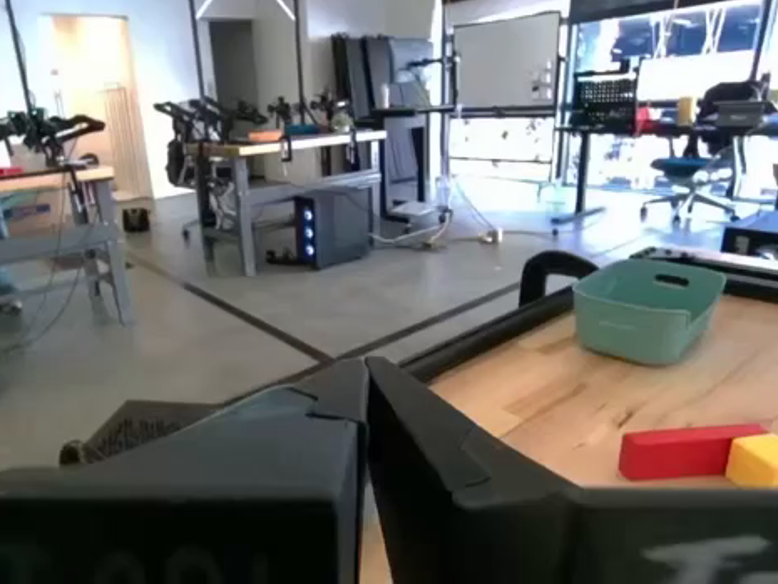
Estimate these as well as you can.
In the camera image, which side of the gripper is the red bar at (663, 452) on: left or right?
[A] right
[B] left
[A] right
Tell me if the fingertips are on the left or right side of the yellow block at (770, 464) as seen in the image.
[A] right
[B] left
[B] left
